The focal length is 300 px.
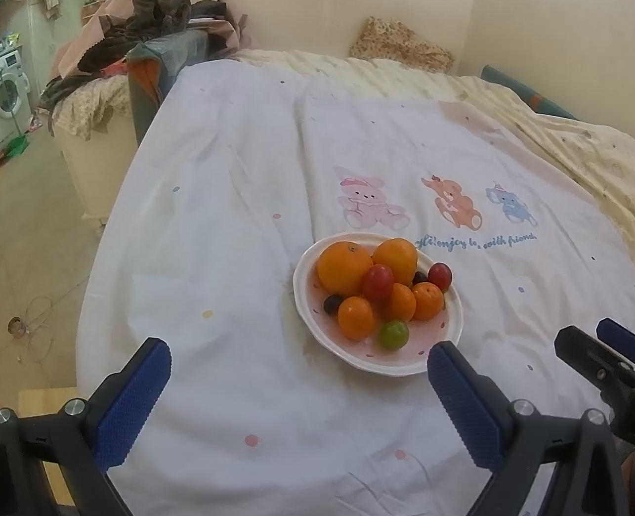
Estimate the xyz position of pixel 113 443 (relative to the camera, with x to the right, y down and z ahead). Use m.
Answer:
(-0.053, 0.050, 0.056)

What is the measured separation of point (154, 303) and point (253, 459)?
0.168 metres

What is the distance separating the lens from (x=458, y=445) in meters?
0.220

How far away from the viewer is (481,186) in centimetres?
55.8

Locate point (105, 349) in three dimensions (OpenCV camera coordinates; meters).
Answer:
(-0.207, 0.091, 0.237)

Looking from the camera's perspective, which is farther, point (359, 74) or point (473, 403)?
point (359, 74)

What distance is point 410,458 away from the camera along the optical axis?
0.698 ft

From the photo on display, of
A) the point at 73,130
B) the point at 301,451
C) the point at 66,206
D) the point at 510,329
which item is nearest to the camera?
the point at 301,451

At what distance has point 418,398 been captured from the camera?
0.262 meters

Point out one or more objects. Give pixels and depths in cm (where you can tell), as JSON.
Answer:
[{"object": "white sheet", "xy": [370, 135], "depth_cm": 61.9}, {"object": "white plate", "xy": [388, 372], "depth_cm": 25.3}, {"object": "green fruit", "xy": [393, 335], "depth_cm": 28.9}, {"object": "washing machine", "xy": [7, 86]}, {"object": "floor", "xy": [24, 259]}]

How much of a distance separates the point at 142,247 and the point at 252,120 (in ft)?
1.244

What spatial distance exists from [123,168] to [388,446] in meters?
0.892

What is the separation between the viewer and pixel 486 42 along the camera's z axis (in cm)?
121.8

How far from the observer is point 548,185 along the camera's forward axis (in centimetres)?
62.8

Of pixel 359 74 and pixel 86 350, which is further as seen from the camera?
pixel 359 74

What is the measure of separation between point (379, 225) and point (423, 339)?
0.605ft

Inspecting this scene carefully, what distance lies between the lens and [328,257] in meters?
0.320

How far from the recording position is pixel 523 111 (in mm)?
894
